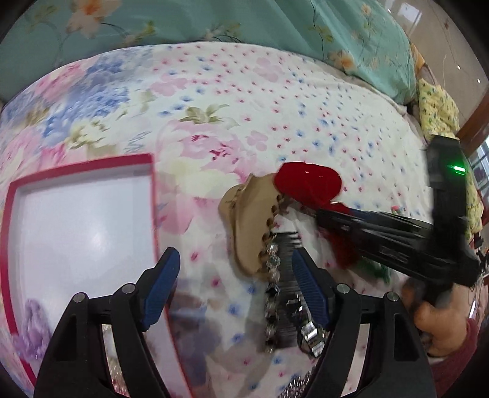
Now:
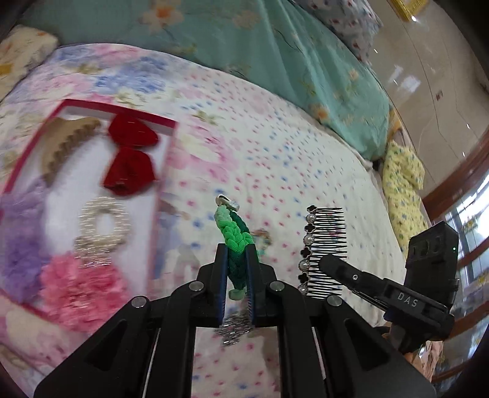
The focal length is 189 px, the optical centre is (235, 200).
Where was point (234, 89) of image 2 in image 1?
[229, 58]
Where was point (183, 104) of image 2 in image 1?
[162, 108]
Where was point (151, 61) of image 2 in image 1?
[101, 68]
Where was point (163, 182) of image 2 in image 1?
hidden
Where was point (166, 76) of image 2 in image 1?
[128, 77]
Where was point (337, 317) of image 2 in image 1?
on the gripper
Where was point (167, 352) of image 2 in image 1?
on the gripper
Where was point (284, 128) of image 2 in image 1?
[311, 92]
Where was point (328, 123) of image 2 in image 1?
[355, 71]
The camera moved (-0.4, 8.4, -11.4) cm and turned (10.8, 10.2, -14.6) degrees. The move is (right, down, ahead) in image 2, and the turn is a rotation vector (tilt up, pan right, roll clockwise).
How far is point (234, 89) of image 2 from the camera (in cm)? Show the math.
Same point in image 1: (229, 58)
Lens distortion: too large to triangulate
Depth: about 42.1 cm
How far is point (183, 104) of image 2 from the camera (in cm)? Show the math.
Same point in image 1: (162, 108)
Lens distortion: too large to triangulate
Depth: about 33.2 cm
